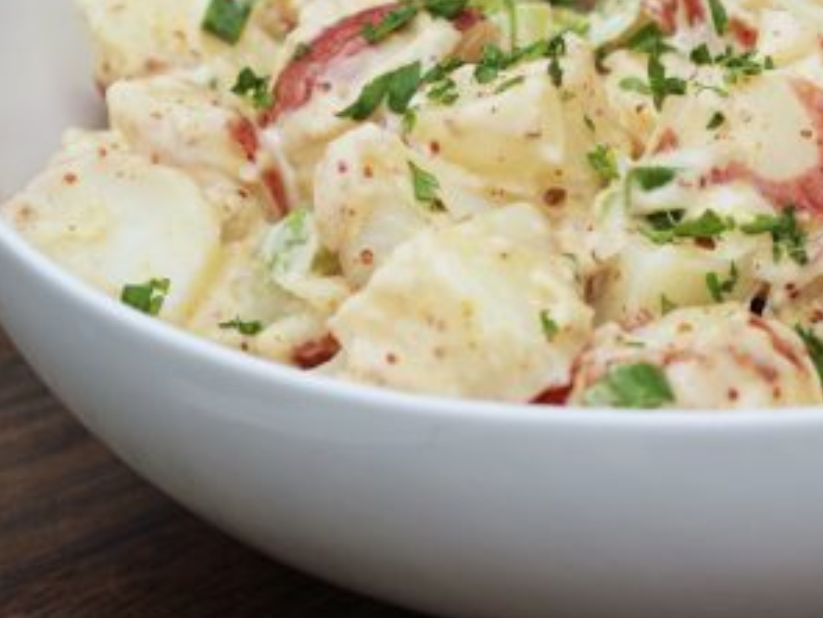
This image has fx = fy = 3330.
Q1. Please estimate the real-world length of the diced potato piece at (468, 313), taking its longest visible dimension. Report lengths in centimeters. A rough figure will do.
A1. 4 centimeters

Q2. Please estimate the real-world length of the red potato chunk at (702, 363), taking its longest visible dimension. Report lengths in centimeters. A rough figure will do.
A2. 3 centimeters

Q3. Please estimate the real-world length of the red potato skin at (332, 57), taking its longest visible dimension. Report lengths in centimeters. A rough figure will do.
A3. 4 centimeters

